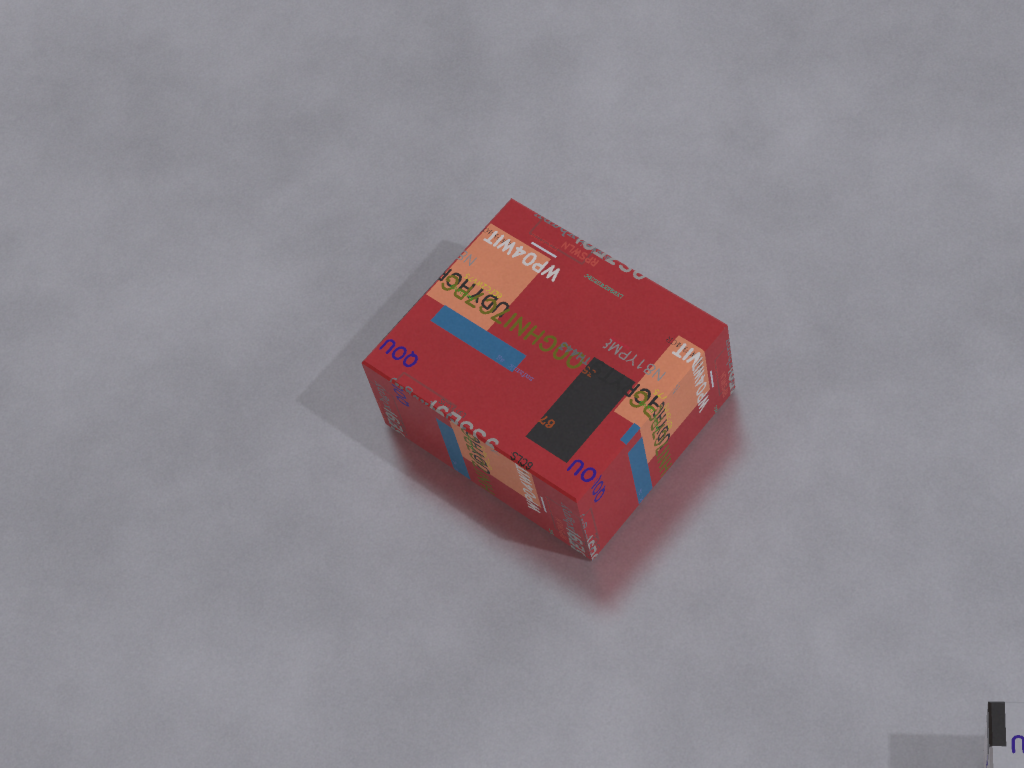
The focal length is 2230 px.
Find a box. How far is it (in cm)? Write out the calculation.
Pixel: (552, 376)
Endpoints: (428, 289), (679, 455)
Span in the image = sqrt((679 - 428)^2 + (455 - 289)^2) = 301 px
Physical span: about 8.9 cm
Depth = focal length * physical span / span in the image = 2230 * 8.9 / 301 = 65.9 cm
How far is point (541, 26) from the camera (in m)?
0.76
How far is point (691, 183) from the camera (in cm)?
71.4
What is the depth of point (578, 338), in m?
0.65
